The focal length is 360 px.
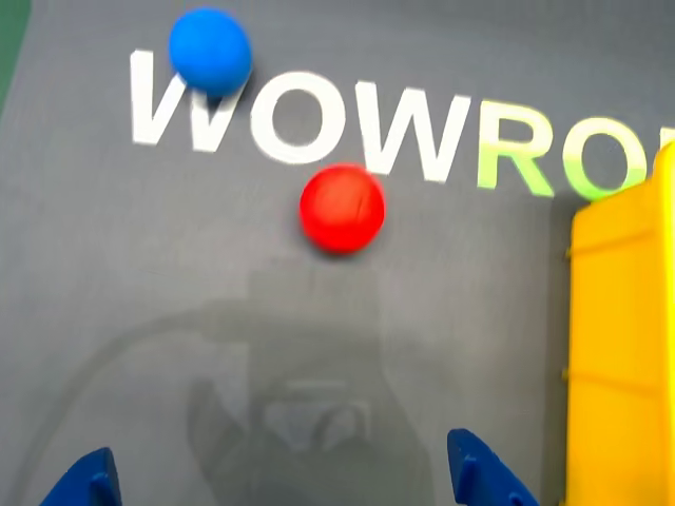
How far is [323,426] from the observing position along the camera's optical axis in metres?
0.161

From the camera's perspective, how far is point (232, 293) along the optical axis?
0.166 m

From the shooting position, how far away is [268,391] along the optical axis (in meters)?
0.161

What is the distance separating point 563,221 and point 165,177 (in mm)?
192

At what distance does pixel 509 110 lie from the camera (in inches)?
7.35

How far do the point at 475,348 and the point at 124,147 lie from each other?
0.614 ft

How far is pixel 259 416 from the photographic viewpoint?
159 millimetres

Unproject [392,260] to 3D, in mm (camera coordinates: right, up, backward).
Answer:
(27, -1, -172)

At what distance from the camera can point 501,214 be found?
18.0 cm

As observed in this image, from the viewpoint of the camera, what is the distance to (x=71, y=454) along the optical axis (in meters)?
0.150

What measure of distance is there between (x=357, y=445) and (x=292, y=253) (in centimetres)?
9.0

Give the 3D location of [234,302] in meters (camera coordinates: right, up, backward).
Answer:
(-0.046, -0.020, -0.165)

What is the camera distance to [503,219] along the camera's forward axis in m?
0.180

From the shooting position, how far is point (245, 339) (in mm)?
163

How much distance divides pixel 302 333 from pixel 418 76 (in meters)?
0.139

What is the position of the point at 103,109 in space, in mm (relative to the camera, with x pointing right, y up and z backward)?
(-109, 70, -172)

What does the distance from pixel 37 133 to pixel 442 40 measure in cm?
20.1

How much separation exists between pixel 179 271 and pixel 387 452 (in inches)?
4.81
